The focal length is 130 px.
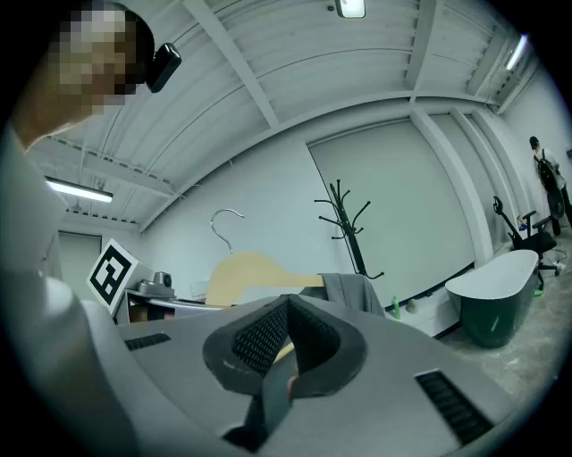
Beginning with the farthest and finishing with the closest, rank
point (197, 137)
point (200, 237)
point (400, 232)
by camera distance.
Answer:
point (200, 237) > point (197, 137) > point (400, 232)

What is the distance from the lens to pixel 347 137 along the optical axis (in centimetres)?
140.0

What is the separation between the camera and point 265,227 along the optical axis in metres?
1.37

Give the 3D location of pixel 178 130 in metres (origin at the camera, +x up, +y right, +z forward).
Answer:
(1.108, -1.236, 1.086)

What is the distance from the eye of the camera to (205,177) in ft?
5.81

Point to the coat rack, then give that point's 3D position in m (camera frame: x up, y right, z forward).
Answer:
(345, 223), at (0.029, 0.401, 0.882)

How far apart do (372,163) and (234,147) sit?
1.61m

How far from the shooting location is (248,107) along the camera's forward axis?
3.703 ft

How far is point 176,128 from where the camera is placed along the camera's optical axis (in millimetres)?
1047

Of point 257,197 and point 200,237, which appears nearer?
point 257,197

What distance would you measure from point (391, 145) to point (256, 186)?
5.546 ft

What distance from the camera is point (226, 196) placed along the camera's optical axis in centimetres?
158.9

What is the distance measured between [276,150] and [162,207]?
85.73 inches

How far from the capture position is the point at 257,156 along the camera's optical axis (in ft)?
4.98

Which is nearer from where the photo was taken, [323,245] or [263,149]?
[323,245]

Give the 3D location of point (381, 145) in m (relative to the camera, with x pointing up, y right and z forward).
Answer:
(0.975, 1.118, 1.266)

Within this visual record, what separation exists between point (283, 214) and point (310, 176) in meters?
0.47

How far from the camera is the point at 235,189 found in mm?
1555

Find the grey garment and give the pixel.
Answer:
(267, 405)
